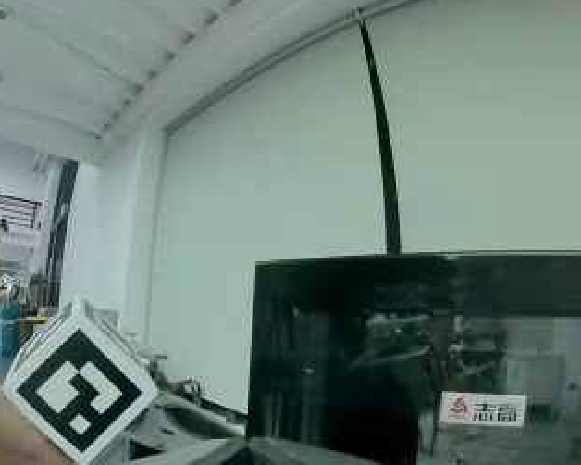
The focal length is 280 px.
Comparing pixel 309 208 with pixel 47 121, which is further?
pixel 47 121

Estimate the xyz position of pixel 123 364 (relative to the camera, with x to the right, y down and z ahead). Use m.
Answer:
(-0.089, 0.067, 0.121)

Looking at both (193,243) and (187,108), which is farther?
(187,108)

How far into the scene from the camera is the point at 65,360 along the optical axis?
10.7cm

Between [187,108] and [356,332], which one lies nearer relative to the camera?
[356,332]

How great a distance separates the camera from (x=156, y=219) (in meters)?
2.062

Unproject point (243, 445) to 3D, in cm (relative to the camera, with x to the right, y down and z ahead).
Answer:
(-1.6, 8.0, 8.6)

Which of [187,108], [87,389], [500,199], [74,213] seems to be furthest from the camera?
[74,213]

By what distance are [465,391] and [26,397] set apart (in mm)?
283

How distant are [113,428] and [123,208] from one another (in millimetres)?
2333

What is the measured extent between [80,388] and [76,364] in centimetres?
1.3

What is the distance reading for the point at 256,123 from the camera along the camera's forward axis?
1657mm

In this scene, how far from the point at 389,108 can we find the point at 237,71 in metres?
1.101

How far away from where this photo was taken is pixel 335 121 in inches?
52.82

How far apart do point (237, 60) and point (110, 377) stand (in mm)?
2009

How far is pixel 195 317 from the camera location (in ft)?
5.084

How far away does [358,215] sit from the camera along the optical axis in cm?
115.6

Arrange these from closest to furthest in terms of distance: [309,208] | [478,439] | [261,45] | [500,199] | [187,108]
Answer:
1. [478,439]
2. [500,199]
3. [309,208]
4. [261,45]
5. [187,108]

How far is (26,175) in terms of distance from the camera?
518.6 cm

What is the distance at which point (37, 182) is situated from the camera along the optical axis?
5.380 meters

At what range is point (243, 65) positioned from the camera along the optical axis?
1.759 metres

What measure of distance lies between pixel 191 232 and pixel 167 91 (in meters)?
1.134

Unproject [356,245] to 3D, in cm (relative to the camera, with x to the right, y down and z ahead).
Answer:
(26.3, 4.8, 112.4)
